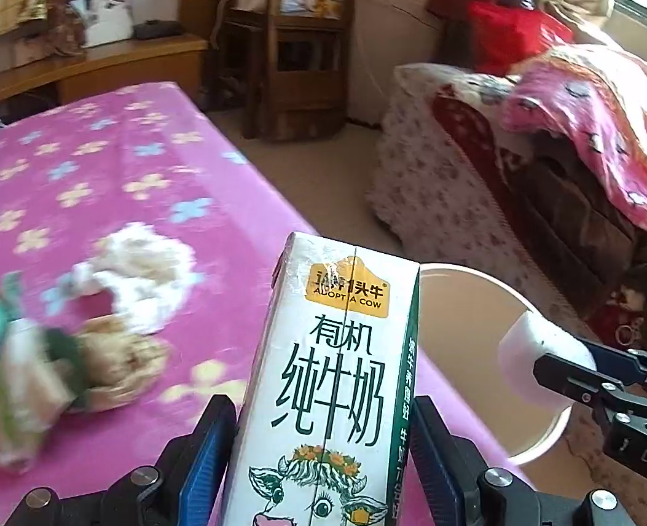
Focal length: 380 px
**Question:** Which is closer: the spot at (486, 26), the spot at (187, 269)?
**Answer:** the spot at (187, 269)

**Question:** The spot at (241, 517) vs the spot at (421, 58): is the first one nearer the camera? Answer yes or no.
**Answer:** yes

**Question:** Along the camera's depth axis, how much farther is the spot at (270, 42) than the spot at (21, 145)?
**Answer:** about 74.3 cm

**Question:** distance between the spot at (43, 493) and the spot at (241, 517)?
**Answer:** about 5.0 cm

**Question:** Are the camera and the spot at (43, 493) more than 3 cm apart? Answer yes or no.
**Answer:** yes

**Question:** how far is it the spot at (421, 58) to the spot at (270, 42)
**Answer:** about 67.8 cm

